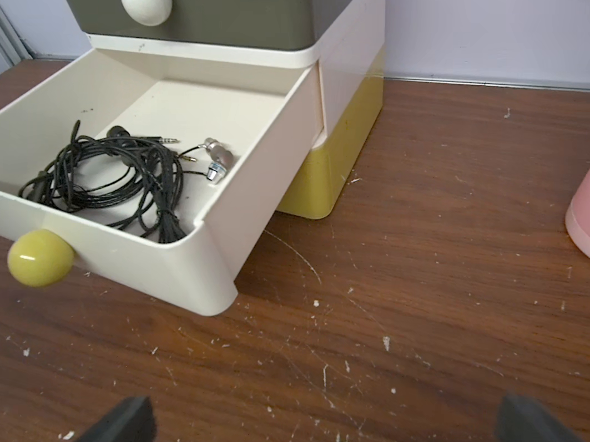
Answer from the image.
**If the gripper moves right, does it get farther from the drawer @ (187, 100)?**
yep

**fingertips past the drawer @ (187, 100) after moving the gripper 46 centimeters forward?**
yep

